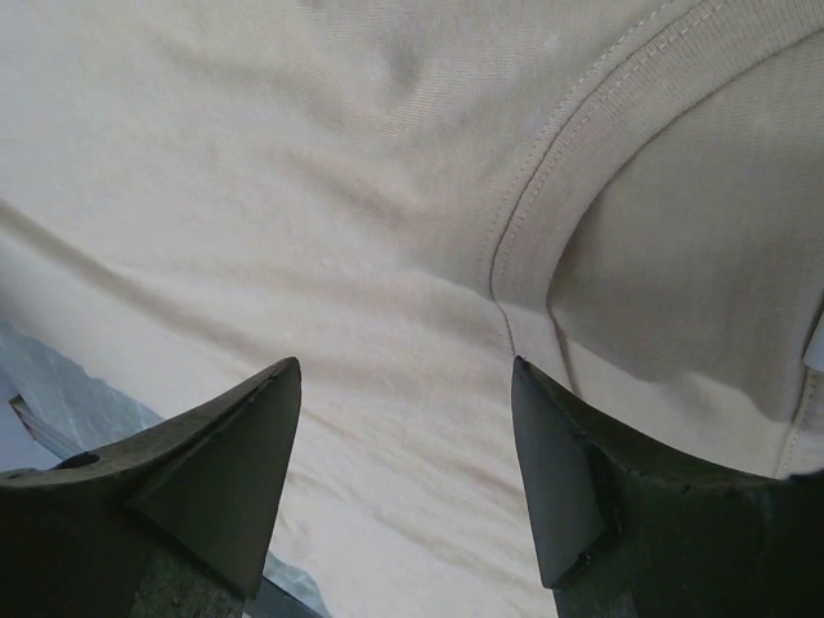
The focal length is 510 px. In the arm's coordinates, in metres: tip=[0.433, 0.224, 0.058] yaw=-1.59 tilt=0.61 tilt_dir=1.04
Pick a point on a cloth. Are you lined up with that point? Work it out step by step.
Cloth: at (402, 196)
Going straight down, the gripper lands at: (465, 307)
Error right in the picture ≈ -0.024 m
Error up in the picture ≈ 0.037 m
Picture right, in the arm's axes = (cos(yaw), sin(yaw)) = (cos(-1.59), sin(-1.59)) = (-0.019, -1.000)
Picture up, in the arm's axes = (-sin(yaw), cos(yaw)) = (1.000, -0.019)
Move = error right × picture right + error up × picture up = -0.024 × (-0.019, -1.000) + 0.037 × (1.000, -0.019) = (0.037, 0.023) m
Target = tip + move = (0.433, 0.224) + (0.037, 0.023) = (0.470, 0.247) m
Distance to move = √(0.037² + 0.023²) = 0.044 m
Lined up (within 0.02 m)? 0.044 ≥ 0.02, so no
